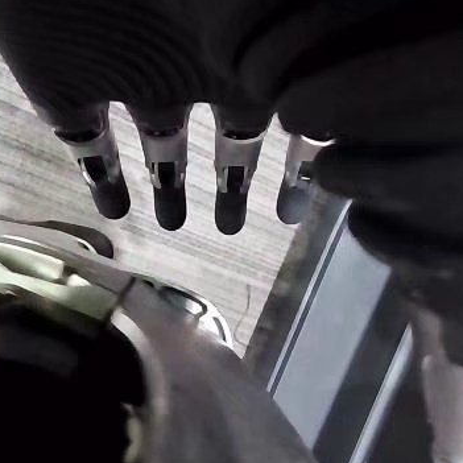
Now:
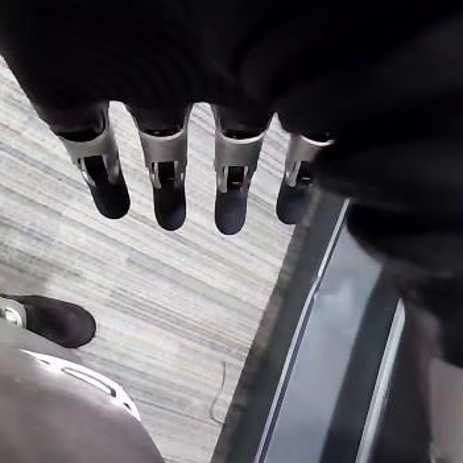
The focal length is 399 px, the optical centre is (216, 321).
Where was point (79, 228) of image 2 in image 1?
hidden
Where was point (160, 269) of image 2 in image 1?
hidden
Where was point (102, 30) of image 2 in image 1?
on the gripper
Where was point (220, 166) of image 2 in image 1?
on the gripper
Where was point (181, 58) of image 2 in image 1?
on the gripper
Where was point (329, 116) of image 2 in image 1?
on the gripper
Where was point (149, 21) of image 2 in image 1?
on the gripper
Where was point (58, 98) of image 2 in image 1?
on the gripper
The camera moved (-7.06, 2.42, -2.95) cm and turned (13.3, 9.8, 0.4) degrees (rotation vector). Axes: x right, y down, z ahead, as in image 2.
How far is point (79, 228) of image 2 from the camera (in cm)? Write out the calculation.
Same point in image 1: hidden, so can't triangulate
Depth ≈ 57.5 cm
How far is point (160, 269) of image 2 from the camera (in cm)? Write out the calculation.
Same point in image 1: hidden, so can't triangulate
Depth ≈ 62.4 cm
